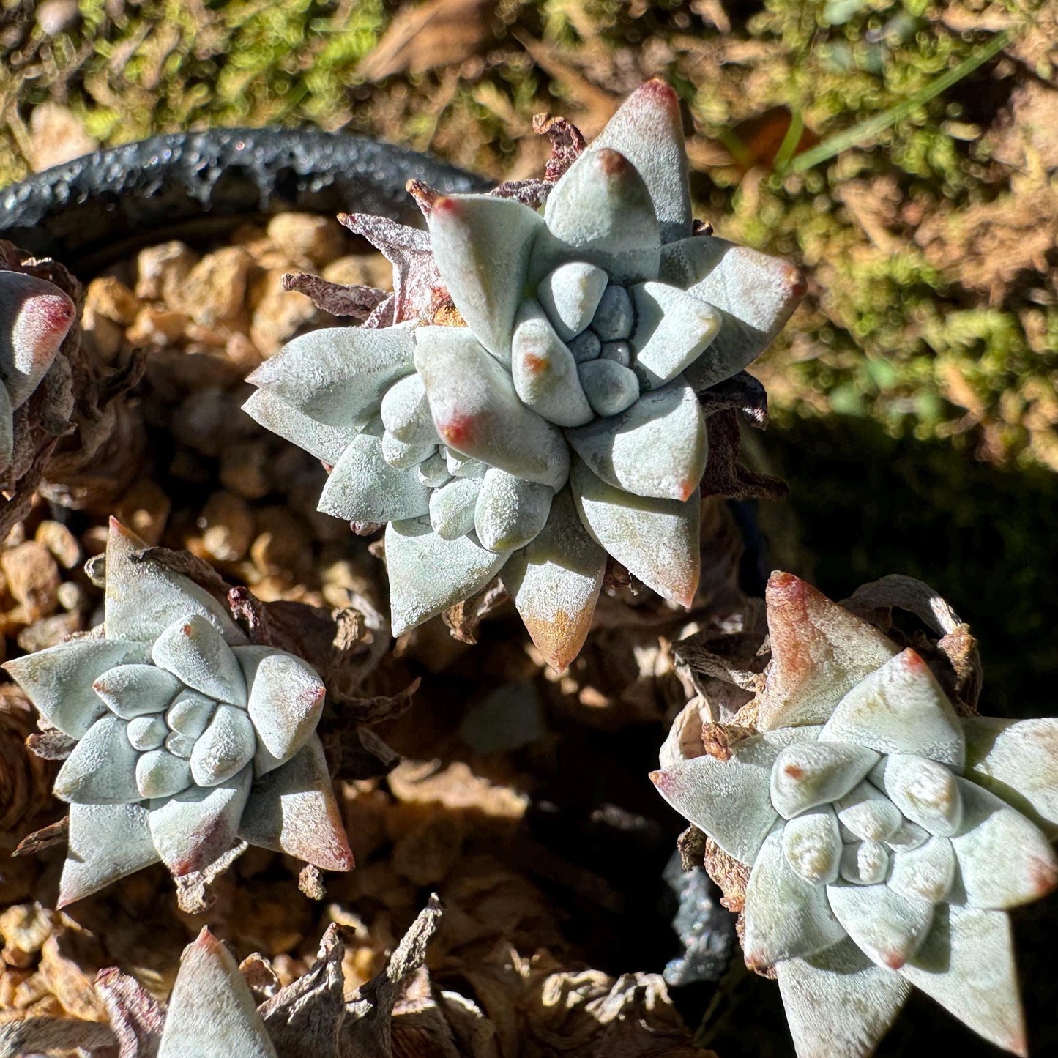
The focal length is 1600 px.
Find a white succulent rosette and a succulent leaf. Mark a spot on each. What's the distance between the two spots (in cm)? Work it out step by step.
White succulent rosette: pixel (537, 385), depth ≈ 11.6 cm
Succulent leaf: pixel (558, 584), depth ≈ 12.7 cm
Difference in the image plane ≈ 1.5 cm
Depth difference = 12.7 - 11.6 = 1.1 cm
Distance = √(difference in the image plane² + depth difference²) = √(1.5² + 1.1²) = 1.9 cm
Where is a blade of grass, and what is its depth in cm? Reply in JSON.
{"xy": [893, 111], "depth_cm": 19.8}
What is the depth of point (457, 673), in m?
0.176
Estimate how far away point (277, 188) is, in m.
0.170
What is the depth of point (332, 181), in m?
0.168
